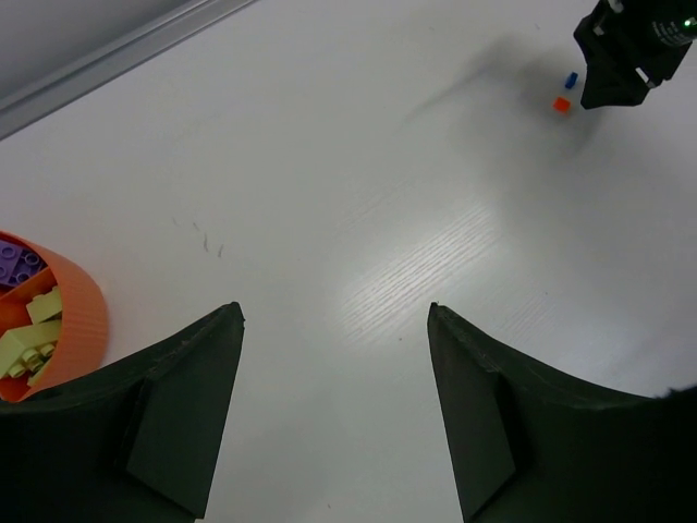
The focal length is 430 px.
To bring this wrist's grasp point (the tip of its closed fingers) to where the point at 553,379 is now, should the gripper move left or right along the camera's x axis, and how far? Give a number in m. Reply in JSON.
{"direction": "right", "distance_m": 0.045}

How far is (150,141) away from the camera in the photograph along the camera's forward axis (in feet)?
1.470

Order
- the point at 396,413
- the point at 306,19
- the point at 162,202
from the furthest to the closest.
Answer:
the point at 306,19, the point at 162,202, the point at 396,413

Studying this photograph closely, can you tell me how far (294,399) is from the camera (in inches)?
15.79

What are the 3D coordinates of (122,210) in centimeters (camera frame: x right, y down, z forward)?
(-23.3, -5.2, 42.9)

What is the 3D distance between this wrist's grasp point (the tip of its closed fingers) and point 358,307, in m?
0.278

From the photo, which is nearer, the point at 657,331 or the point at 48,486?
the point at 48,486

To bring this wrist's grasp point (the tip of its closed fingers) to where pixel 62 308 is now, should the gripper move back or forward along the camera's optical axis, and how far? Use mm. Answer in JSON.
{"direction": "forward", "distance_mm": 163}

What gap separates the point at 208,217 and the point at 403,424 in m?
0.281

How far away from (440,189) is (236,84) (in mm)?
253

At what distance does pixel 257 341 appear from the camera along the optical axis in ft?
1.347

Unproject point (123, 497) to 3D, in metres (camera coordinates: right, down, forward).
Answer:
(-0.040, 0.041, 0.074)

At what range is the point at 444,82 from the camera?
1.616ft

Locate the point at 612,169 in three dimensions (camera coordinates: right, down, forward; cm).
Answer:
(29.7, -10.6, 48.3)

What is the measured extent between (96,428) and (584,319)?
1.540 ft

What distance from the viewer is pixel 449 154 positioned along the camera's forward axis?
1.548ft

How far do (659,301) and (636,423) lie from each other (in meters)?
0.504

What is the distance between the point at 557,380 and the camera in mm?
80

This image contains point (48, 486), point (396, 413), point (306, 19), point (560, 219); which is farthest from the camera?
point (306, 19)

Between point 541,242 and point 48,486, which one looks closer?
point 48,486

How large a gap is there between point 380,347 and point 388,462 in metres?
0.106

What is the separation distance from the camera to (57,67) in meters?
0.462

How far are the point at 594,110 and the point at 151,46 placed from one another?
1.689ft

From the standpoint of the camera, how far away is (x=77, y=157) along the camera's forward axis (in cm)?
43.8

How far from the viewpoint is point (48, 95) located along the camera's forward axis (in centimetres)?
45.1

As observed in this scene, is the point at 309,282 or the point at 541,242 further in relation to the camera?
the point at 541,242

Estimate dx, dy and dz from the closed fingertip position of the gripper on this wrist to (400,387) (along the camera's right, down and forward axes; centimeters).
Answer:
(5.3, 10.2, 26.2)
